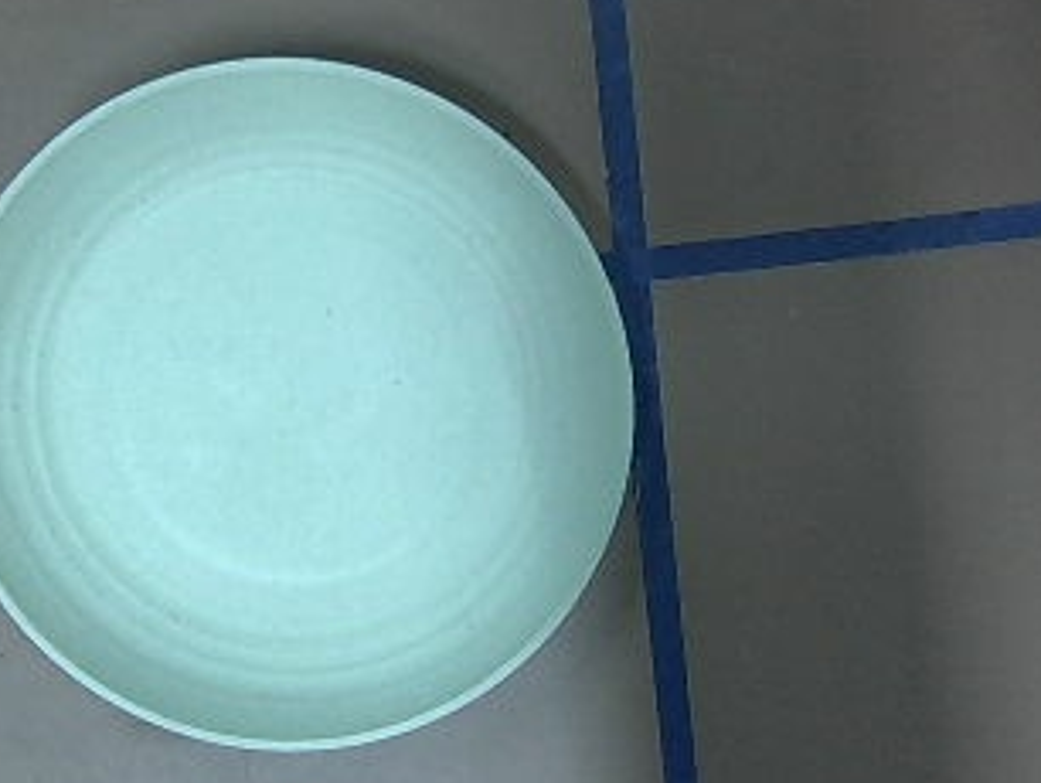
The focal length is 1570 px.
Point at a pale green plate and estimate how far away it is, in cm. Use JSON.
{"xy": [287, 372], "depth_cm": 47.5}
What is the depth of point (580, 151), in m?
0.47
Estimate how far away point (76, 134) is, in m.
0.44
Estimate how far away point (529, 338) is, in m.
0.47
